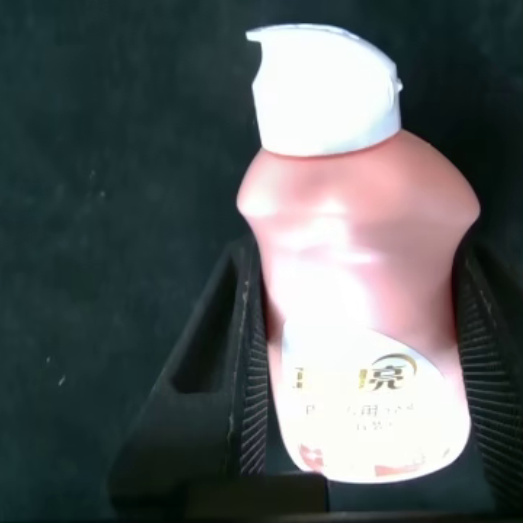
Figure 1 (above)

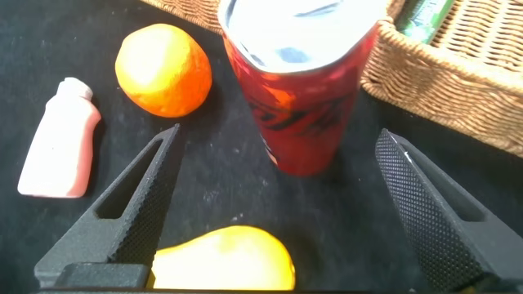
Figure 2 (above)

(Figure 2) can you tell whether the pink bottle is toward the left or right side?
left
